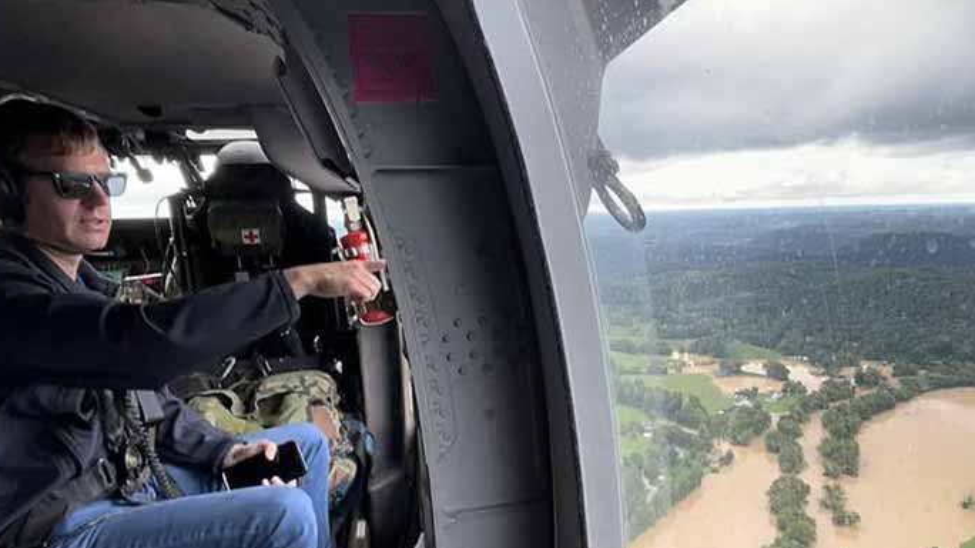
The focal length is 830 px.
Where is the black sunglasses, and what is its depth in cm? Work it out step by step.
Location: (81, 183)
Edges: (20, 171), (127, 186)
Apparent span = √((127 − 20)² + (186 − 171)²) = 108 px
Actual span ≈ 19.5 cm
Distance = focal length × actual span ÷ apparent span = 830 × 19.5 ÷ 108 = 149.9 cm
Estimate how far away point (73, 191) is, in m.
1.50
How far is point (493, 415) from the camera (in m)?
1.47
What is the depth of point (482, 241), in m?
1.43
